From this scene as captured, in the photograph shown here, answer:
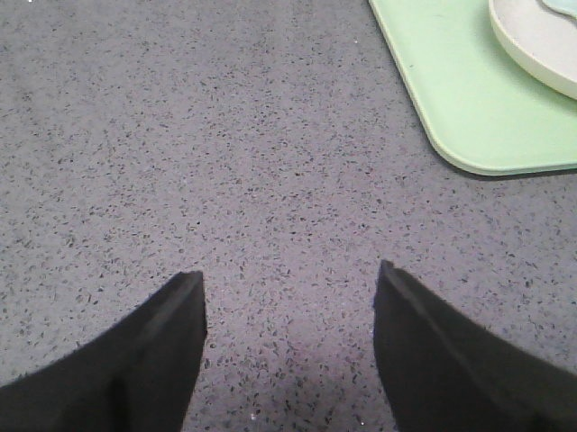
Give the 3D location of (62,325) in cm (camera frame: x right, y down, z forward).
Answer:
(-11.0, 6.3, 21.7)

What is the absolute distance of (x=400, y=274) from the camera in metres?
0.112

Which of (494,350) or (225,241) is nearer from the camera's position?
(494,350)

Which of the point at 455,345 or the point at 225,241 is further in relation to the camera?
the point at 225,241

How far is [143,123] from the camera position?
30.1 centimetres

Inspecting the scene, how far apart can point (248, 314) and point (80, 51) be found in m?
0.257

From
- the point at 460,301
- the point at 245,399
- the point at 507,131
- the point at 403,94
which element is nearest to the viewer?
the point at 245,399

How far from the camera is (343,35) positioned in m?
0.367

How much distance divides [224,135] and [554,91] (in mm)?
240

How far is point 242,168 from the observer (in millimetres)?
279

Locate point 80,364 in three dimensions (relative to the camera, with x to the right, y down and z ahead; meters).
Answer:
(-0.034, 0.027, 0.073)

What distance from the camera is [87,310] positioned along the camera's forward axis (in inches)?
8.75

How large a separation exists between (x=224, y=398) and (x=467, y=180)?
0.620 ft

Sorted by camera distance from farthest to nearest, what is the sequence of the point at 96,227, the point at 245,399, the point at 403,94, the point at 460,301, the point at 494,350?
the point at 403,94 → the point at 96,227 → the point at 460,301 → the point at 245,399 → the point at 494,350

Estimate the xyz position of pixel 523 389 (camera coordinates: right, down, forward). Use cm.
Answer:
(3.5, 2.9, 6.6)

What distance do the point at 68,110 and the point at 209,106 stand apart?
0.316 ft

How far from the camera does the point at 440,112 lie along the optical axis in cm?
31.1

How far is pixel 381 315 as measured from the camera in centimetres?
11.4

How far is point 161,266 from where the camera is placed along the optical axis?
0.777ft

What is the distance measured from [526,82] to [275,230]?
226 mm

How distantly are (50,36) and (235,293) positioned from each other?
0.276 metres

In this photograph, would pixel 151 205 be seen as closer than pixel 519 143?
Yes

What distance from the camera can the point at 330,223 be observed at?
255 mm
